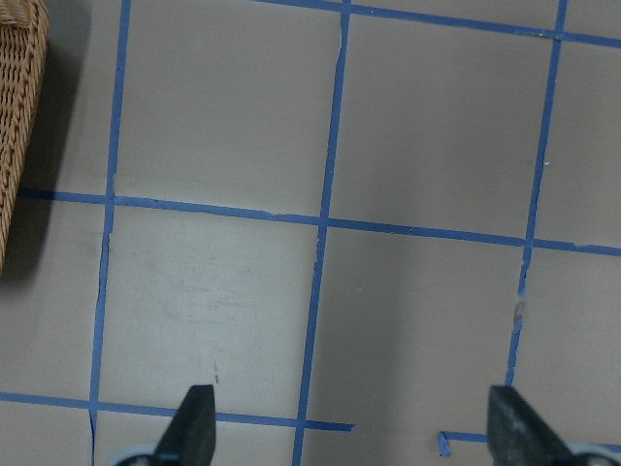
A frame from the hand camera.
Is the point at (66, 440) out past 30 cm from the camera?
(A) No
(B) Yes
(B)
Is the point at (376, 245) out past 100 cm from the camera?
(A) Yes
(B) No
(B)
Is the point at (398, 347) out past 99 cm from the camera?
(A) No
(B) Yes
(A)
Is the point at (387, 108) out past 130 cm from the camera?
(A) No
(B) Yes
(A)
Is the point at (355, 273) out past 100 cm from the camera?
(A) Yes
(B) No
(B)
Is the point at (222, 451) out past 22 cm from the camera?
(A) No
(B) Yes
(B)
